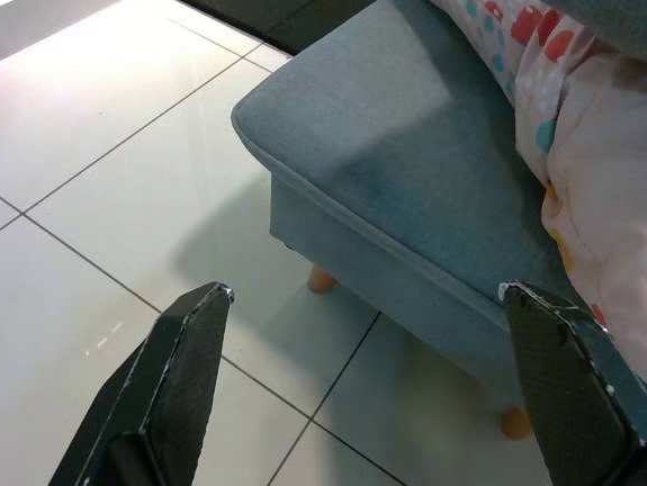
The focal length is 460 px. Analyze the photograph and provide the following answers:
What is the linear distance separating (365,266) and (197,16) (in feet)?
2.924

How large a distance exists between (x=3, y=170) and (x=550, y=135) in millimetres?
856

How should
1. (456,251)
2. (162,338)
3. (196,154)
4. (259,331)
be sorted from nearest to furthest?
(162,338) < (456,251) < (259,331) < (196,154)

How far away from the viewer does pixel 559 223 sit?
307 mm

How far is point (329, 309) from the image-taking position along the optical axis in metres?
0.739

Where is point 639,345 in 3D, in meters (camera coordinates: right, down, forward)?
(0.170, 0.055, 0.241)

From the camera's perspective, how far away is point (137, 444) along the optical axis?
0.224ft

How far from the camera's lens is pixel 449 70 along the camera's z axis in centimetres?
45.3

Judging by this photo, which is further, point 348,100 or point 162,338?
point 348,100

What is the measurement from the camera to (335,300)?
75.0 centimetres

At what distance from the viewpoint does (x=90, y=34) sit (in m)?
1.020

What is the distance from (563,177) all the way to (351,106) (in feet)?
0.650

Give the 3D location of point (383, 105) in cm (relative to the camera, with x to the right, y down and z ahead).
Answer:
(5.6, -12.7, 42.6)

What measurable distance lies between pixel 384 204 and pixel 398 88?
5.01 inches

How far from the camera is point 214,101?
3.126 ft

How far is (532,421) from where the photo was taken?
0.295 feet

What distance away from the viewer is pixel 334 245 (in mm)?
517

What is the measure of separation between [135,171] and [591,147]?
751mm

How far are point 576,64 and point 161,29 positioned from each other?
993 millimetres

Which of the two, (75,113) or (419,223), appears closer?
(419,223)

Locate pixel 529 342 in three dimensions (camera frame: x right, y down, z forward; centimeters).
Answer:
(4.3, 2.1, 9.5)

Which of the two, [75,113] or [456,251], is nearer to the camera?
[456,251]

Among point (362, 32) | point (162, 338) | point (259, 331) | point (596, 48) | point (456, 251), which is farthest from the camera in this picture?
point (259, 331)
